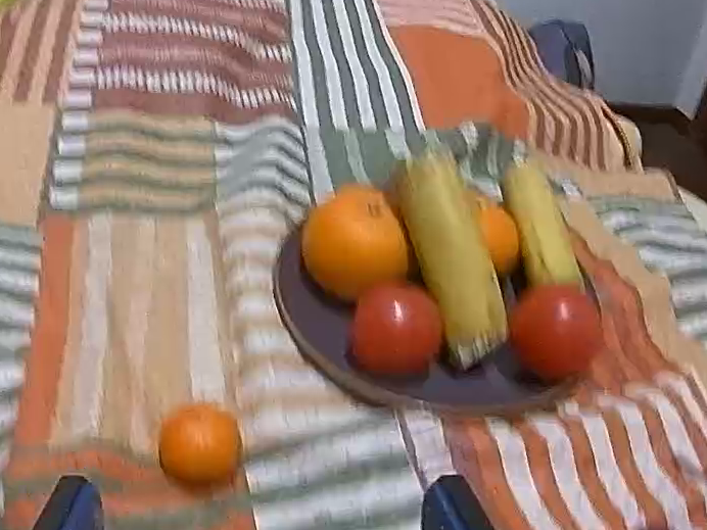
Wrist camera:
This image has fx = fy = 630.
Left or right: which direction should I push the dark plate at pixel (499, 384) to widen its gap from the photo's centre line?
right
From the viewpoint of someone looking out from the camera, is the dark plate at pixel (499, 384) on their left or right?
right
